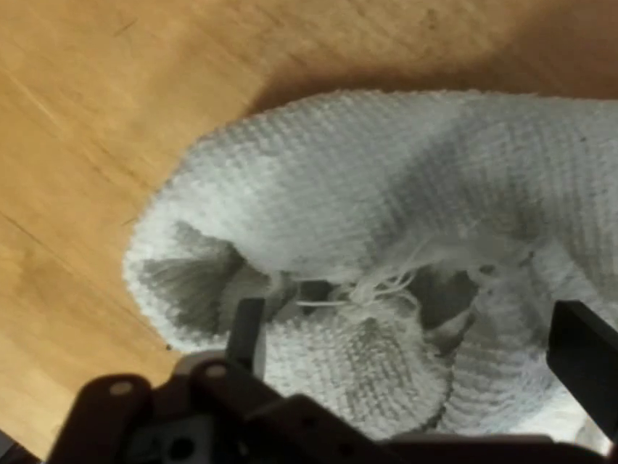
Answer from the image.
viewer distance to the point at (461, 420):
17.1 centimeters
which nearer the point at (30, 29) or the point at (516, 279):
The point at (516, 279)
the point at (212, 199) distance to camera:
16.5 centimeters
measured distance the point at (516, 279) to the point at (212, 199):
10.0 centimeters
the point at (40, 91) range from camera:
25.8 centimeters
